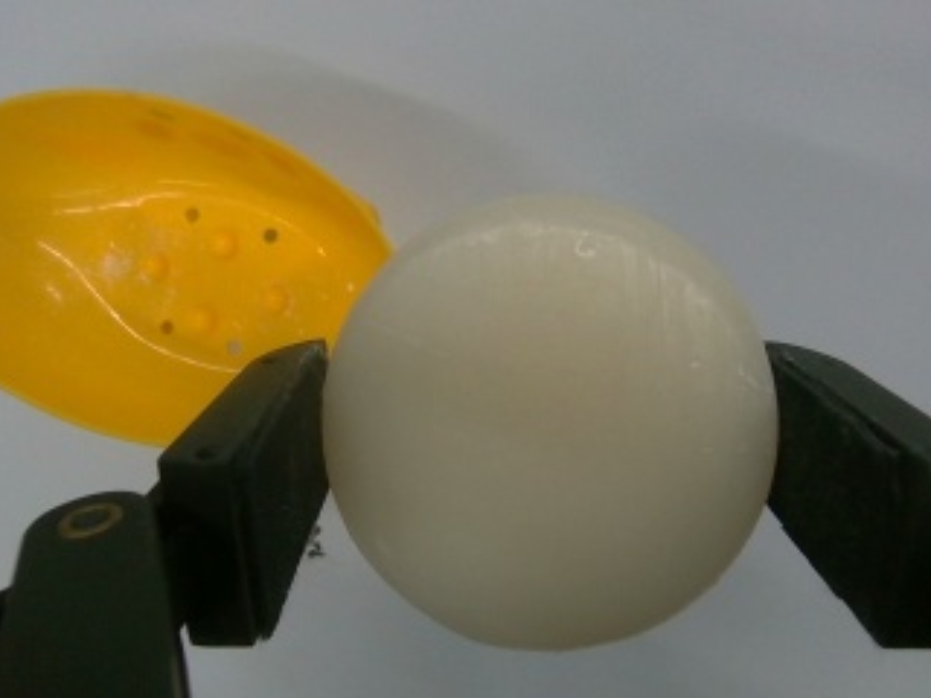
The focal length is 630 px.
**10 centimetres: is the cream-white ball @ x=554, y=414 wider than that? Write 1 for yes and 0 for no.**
0

